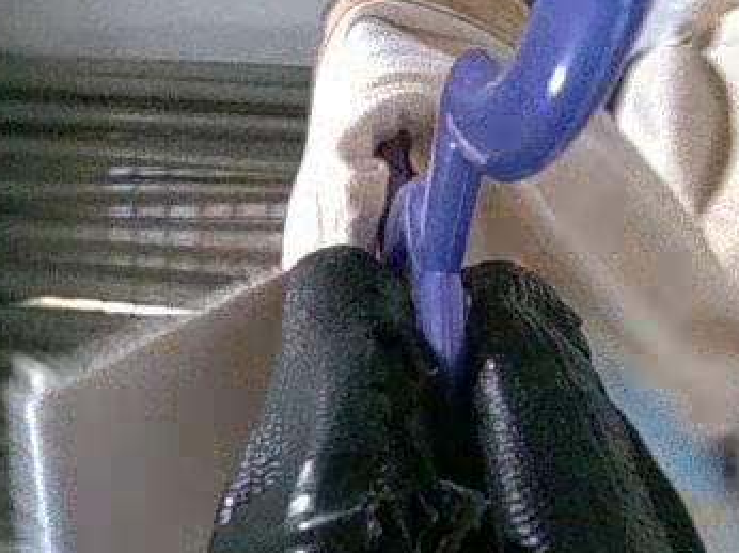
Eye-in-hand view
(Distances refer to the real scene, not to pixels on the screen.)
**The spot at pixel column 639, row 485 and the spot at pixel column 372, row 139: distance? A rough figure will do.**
6 cm

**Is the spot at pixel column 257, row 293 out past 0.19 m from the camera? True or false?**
false

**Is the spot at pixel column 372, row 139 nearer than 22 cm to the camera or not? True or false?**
true

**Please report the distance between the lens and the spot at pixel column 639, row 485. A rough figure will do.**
6 cm

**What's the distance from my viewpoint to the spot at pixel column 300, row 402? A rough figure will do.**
7 cm

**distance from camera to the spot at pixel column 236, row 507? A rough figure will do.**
7 cm

